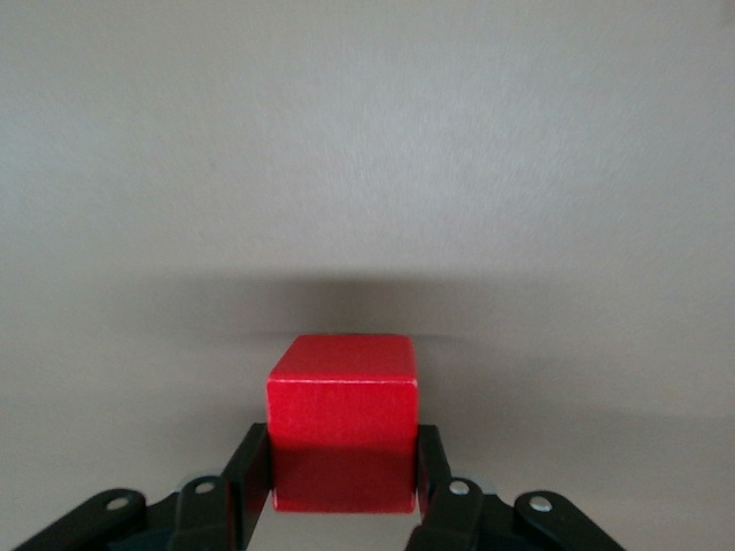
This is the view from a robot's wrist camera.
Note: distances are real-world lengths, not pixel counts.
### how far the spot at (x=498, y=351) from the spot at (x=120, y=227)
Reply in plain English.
Just about 7.0 inches.

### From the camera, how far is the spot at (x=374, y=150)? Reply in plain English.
Roughly 7.5 inches from the viewpoint.

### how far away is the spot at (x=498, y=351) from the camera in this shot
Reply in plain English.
About 7.9 inches.

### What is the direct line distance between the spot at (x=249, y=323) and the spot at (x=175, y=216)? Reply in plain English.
My estimate is 2.3 inches.

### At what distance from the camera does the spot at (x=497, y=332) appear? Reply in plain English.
Its depth is about 7.8 inches.

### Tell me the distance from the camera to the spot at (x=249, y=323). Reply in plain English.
I'd say 7.9 inches.

